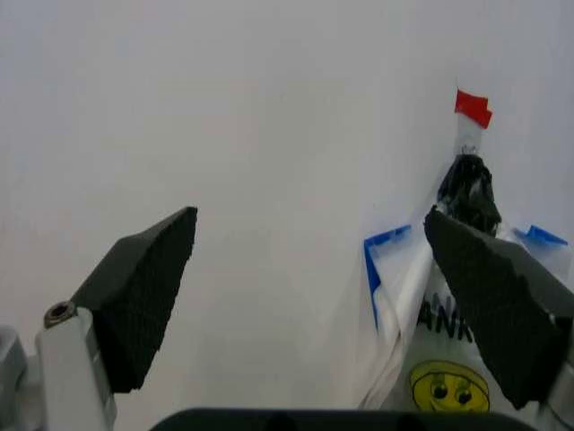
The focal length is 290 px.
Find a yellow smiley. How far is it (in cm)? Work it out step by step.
Location: (443, 386)
Edges: (411, 386), (487, 386)
Size in pixels = 487 - 411 = 76 px
Real size ~ 10.4 cm
Distance from the camera = focal length * real size / size in pixels = 290 * 10.4 / 76 = 39.7 cm
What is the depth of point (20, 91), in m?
0.374
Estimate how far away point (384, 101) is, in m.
0.415
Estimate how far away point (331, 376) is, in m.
0.437
